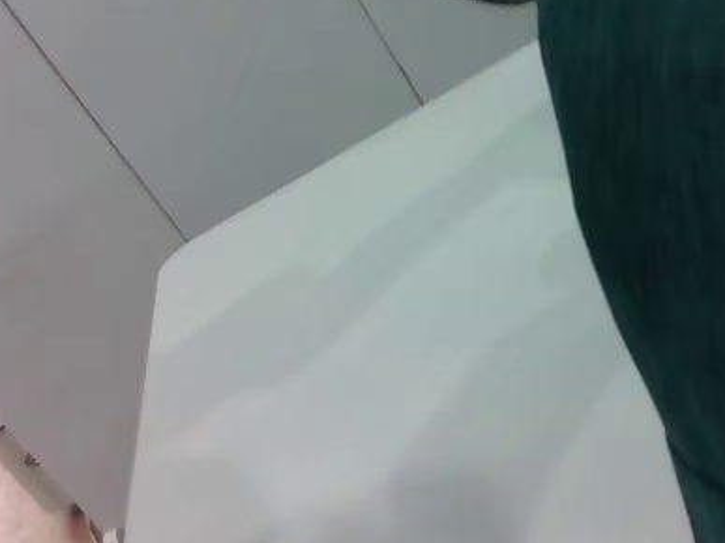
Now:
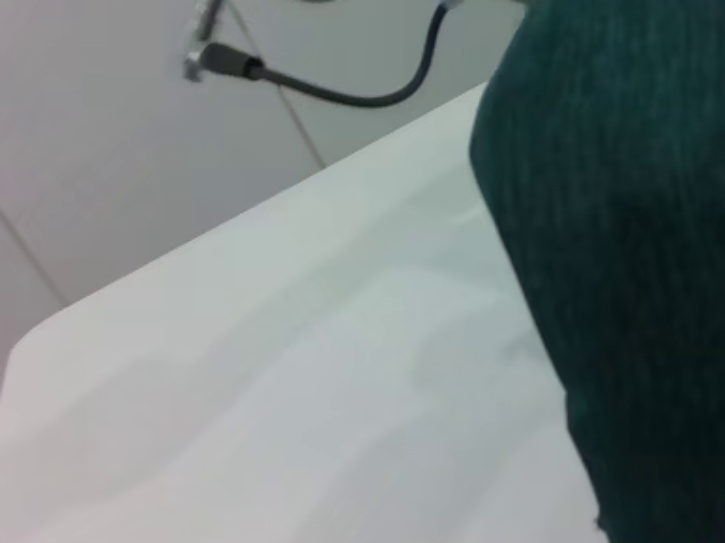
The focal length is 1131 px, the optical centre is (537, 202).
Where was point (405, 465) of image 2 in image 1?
[536, 348]
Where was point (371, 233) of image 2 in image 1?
[489, 152]
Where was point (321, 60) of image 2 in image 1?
[422, 6]
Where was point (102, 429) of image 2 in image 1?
[253, 330]
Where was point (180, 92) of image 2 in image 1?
[289, 40]
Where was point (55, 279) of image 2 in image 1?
[178, 222]
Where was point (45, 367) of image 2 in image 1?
[195, 281]
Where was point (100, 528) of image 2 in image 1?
[261, 411]
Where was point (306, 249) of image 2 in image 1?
[428, 170]
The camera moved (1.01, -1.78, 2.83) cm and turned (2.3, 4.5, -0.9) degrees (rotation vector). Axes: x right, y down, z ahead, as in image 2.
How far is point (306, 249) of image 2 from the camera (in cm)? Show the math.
Same point in image 1: (428, 170)
Lens distortion: small
With the camera's turn undone = (428, 170) rotated by (-2.3, -4.5, 0.9) degrees = (338, 213)
Shift in y = 213 − 249 = -36 px
Pixels from centre = 213 − 202 = 11 px
Depth = (focal length × move down − pixels from centre × move ahead) / shift = (1131 × (-1.78) − 11 × 2.83) / (-36) = (-2013.18 − 31.13) / (-36) = -2044.31 / (-36) = 56.8 cm
